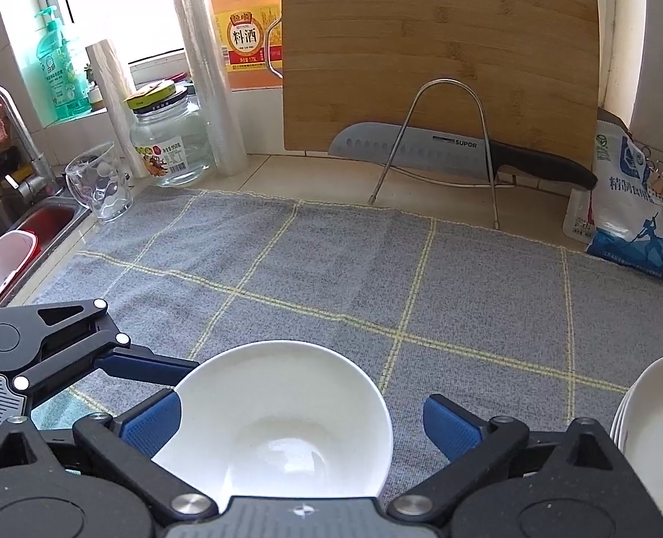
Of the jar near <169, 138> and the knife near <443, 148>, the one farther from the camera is the jar.
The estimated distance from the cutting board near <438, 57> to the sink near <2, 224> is 106.8cm.
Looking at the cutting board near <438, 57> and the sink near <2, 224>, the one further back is the sink.
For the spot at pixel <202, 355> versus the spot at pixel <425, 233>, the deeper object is the spot at pixel <425, 233>.
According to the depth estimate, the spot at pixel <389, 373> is 26.7cm from the camera.
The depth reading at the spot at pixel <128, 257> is 39.6cm.
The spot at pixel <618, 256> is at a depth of 32.2cm.
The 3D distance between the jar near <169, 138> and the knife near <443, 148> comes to 34.6cm.
